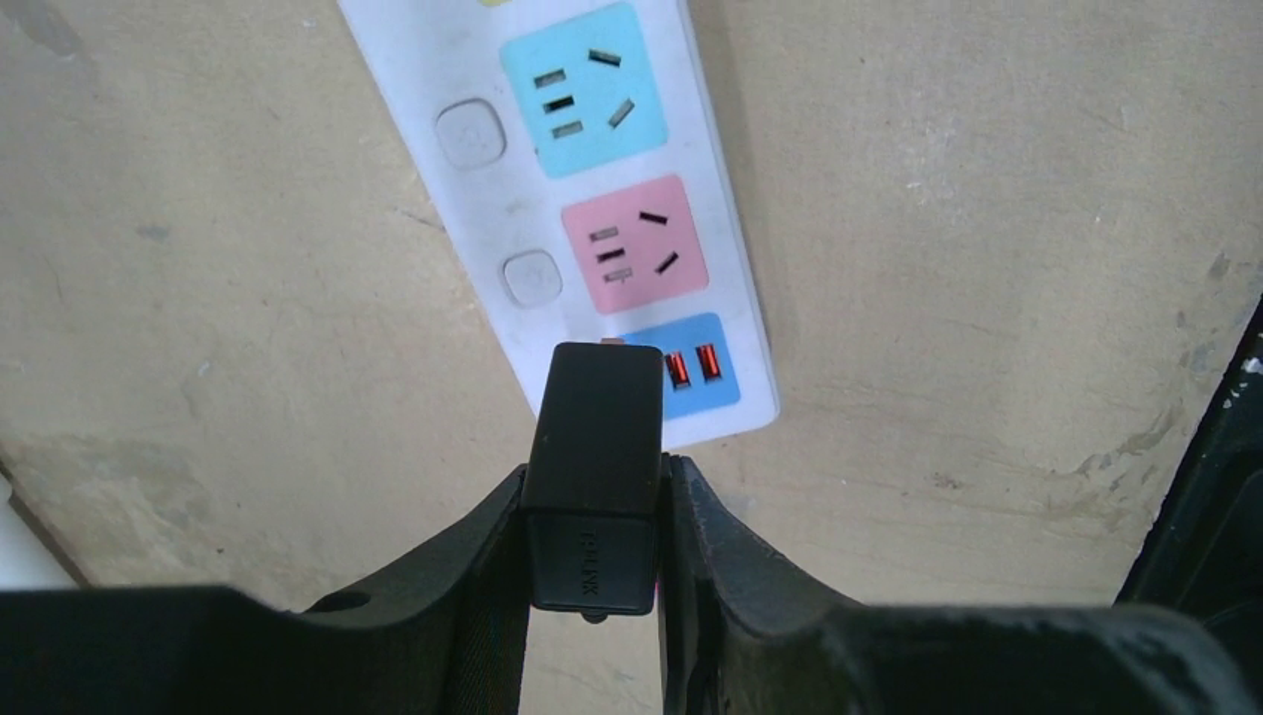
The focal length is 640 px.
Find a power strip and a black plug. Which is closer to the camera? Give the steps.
Power strip: at (545, 90), depth ≈ 15.6 cm
Black plug: at (593, 469), depth ≈ 11.9 cm
Comparison: 11.9 < 15.6
Closer: black plug
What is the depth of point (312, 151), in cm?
19.5
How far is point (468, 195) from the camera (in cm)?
17.1
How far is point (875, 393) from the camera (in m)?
0.24
